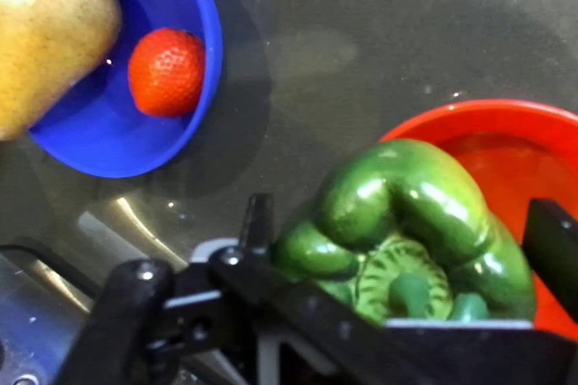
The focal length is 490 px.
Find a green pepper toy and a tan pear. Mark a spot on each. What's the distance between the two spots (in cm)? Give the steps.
Green pepper toy: at (399, 242), depth: about 13.9 cm
Tan pear: at (43, 13), depth: about 22.3 cm
Gap across the image: about 17.3 cm
Depth gap = 22.3 - 13.9 = 8.4 cm
Total distance = sqrt(gap across the image^2 + depth gap^2) = sqrt(17.3^2 + 8.4^2) = 19.2 cm
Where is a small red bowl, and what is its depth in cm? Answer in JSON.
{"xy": [535, 153], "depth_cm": 22.9}
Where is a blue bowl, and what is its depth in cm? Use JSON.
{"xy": [111, 142], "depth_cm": 28.3}
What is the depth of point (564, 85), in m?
0.220
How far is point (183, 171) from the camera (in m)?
0.298
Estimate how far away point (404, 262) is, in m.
0.137
